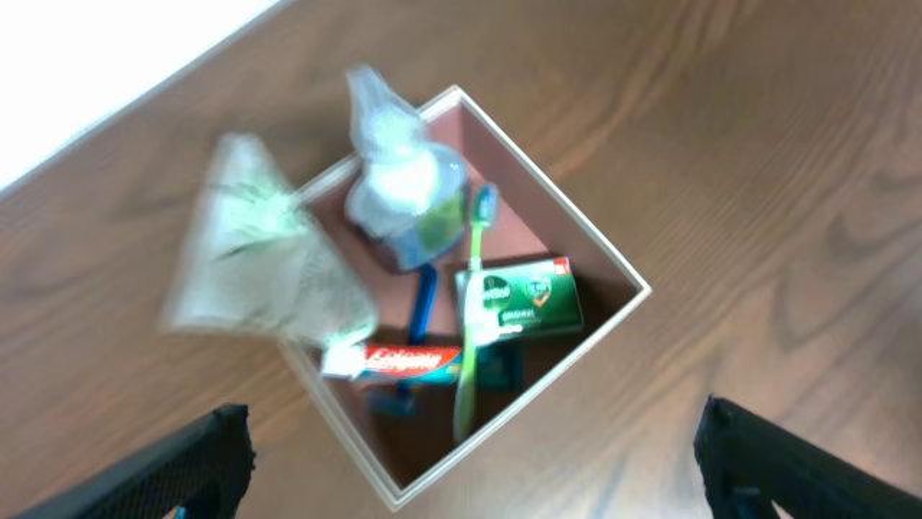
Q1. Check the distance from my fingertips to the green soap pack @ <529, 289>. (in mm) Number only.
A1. 260

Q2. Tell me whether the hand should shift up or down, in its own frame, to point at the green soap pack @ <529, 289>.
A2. down

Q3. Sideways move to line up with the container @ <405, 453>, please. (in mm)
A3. 44 left

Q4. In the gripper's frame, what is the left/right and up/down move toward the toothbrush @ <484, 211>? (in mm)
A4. 14 right and 49 down

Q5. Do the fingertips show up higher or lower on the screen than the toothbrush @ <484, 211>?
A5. lower

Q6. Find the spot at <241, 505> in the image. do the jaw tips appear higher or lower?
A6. higher

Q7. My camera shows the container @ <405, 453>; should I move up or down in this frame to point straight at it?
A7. down

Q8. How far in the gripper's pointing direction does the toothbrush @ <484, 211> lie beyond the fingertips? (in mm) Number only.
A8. 260

